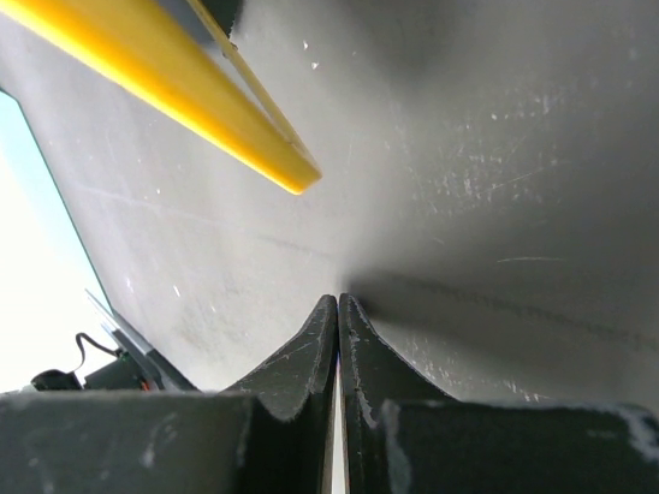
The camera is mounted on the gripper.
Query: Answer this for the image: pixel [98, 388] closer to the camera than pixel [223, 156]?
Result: No.
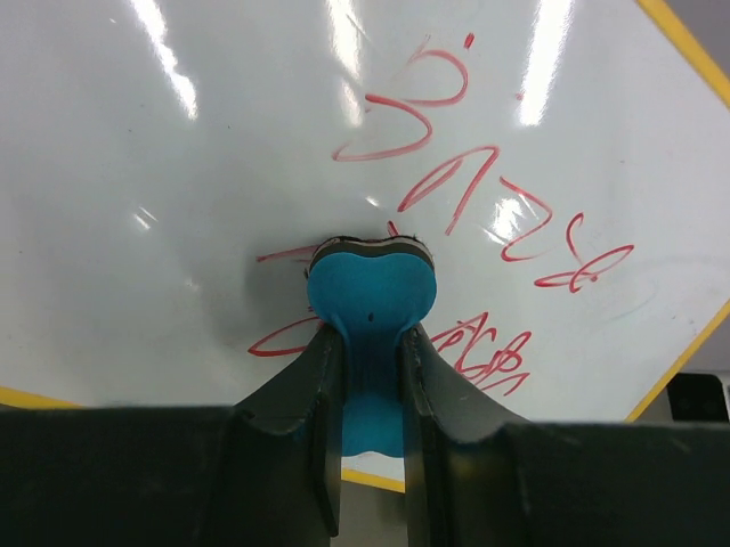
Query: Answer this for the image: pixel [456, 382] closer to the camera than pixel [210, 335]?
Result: Yes.
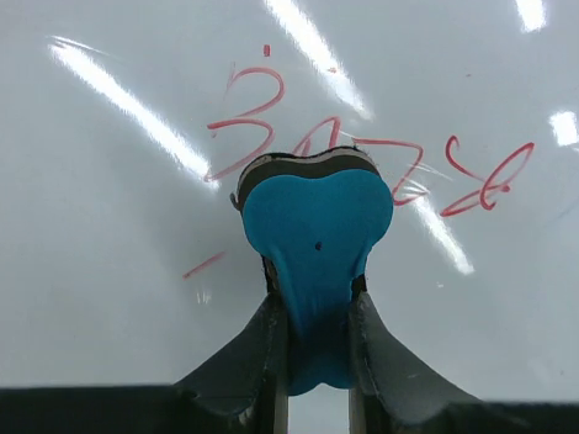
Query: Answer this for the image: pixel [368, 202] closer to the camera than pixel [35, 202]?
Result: Yes.
